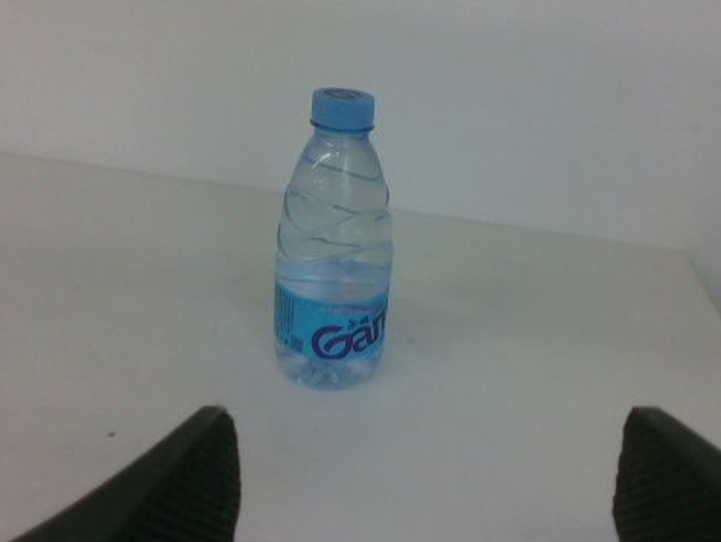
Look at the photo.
Is the gripper to the left of the bottle in the image?
(A) Yes
(B) No
Answer:
(B)
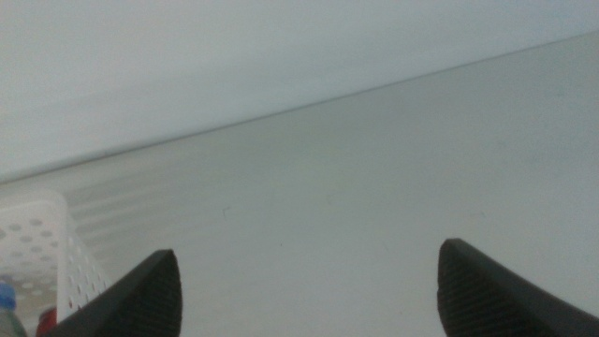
Is the gripper to the left of the blue cap near (7, 299) in the image?
(A) No
(B) Yes
Answer:
(A)
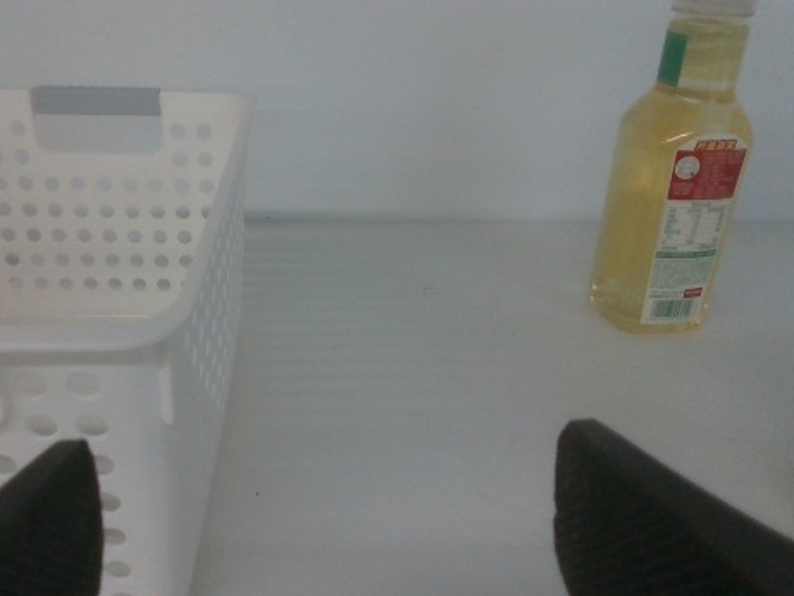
Is the gripper to the left of the dustbin in the image?
(A) No
(B) Yes
Answer:
(A)
